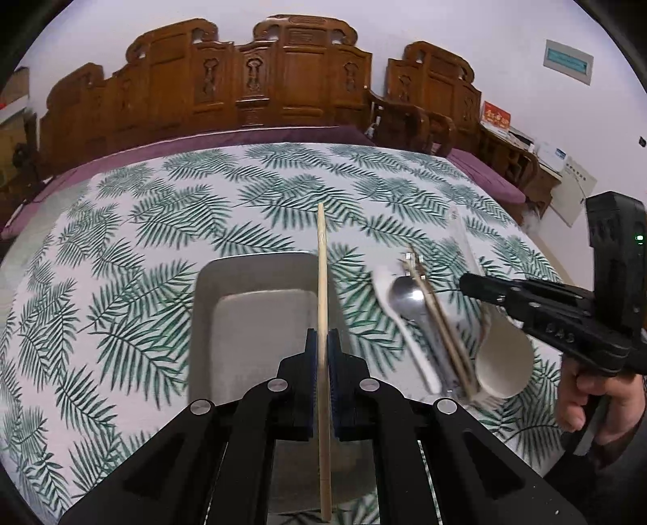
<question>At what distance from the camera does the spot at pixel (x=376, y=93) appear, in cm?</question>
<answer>108.9 centimetres.</answer>
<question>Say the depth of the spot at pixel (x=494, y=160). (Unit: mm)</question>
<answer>1125 millimetres.</answer>
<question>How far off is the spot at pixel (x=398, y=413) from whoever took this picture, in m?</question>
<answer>0.065 metres.</answer>
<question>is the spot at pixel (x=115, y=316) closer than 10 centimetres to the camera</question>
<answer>No.</answer>
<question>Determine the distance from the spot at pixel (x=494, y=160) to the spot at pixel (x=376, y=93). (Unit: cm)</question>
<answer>80.8 centimetres.</answer>
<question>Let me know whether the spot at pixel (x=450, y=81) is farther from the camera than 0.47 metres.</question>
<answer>Yes.</answer>
